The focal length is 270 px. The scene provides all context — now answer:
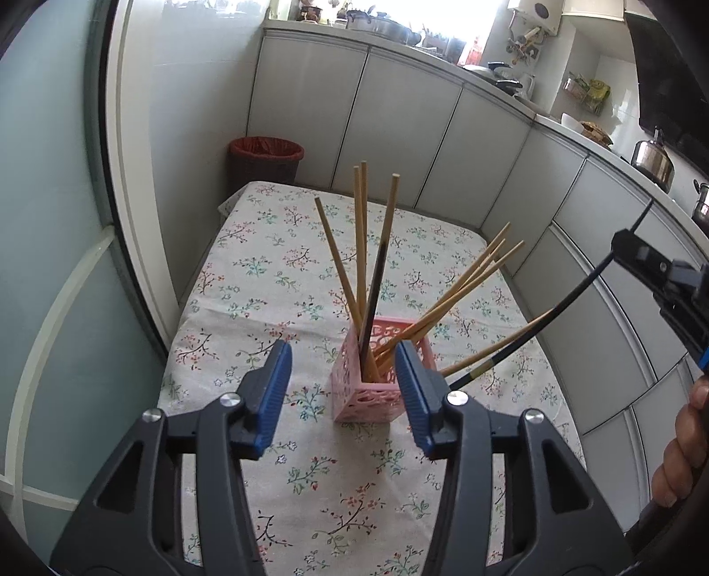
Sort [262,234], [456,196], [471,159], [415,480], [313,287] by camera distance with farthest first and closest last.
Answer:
[456,196], [471,159], [262,234], [313,287], [415,480]

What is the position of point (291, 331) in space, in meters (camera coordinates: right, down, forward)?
(-0.062, 0.063, 0.323)

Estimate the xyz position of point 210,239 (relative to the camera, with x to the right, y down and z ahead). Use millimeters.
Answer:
(-443, -132, 834)

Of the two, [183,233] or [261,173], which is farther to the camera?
[261,173]

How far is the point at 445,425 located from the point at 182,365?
0.910ft

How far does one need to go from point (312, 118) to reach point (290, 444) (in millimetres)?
1043

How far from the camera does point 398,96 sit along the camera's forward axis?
857mm

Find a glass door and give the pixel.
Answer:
[44, 265]

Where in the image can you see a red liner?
(266, 155)

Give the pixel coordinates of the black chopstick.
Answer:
[532, 328]

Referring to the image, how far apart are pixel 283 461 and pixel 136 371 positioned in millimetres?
239

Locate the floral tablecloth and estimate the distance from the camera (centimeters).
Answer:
(266, 274), 38.1 centimeters

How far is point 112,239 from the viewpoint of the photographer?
0.196 meters

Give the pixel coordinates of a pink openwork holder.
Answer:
(376,380)

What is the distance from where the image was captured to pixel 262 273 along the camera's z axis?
38.2cm

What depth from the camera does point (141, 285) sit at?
0.256m

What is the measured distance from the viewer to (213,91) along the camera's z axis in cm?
52.8

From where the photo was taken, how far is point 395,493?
20.6 centimetres

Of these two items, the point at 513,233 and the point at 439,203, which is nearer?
the point at 513,233

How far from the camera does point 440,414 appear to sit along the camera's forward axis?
7.1 centimetres

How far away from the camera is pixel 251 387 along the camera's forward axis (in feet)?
0.272

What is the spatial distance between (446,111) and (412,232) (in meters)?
0.704
